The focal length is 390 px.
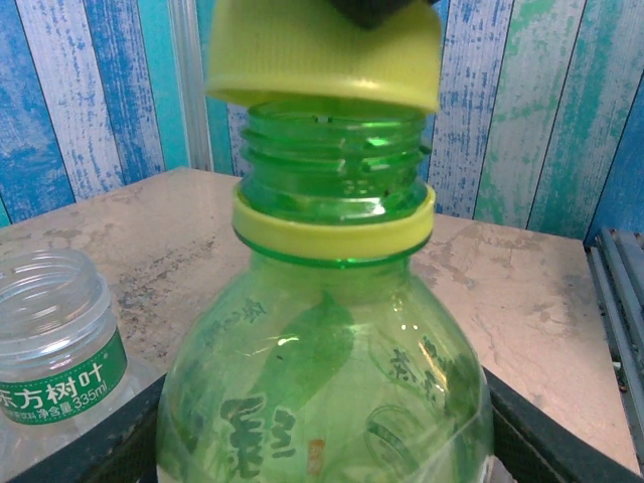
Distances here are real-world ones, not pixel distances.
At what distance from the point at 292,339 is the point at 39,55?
676 mm

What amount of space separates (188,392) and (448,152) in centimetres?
61.6

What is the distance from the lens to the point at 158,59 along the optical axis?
71.0cm

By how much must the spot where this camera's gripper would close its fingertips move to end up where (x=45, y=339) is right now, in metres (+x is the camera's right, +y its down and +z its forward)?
(-0.084, -0.004, 0.020)

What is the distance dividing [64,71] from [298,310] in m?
0.686

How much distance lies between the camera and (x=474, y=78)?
557 mm

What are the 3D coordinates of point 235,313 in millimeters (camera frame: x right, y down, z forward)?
(-15, 12, 68)

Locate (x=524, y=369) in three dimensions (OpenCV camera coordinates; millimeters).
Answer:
(159, 101, 309)

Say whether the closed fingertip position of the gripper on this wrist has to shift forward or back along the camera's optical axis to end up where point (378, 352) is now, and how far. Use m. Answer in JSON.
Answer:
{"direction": "back", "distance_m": 0.035}

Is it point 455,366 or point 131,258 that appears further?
point 131,258

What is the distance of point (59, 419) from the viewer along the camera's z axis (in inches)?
4.97

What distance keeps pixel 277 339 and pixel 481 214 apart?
24.85 inches

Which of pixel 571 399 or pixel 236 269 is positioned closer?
pixel 571 399

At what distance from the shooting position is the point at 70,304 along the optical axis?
12.4 centimetres

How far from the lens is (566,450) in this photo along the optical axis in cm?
5.5

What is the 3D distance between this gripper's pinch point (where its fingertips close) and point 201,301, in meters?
0.313

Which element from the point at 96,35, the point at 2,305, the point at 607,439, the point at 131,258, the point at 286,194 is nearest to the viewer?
the point at 286,194

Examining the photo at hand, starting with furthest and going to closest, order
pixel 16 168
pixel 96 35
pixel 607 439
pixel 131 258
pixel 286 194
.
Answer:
pixel 96 35 > pixel 16 168 > pixel 131 258 > pixel 607 439 > pixel 286 194

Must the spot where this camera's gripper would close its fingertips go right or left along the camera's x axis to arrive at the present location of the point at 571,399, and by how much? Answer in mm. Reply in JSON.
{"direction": "right", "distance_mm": 180}

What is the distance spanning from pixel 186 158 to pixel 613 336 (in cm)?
76.6

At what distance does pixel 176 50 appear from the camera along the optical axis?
0.737 metres

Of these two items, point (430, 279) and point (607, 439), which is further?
point (430, 279)

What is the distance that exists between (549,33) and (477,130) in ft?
0.476

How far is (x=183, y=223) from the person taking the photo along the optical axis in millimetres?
545

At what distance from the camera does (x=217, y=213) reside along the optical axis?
1.905ft

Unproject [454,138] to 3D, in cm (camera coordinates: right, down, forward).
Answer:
(20.1, -15.9, 60.2)

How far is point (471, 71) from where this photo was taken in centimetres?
55.5
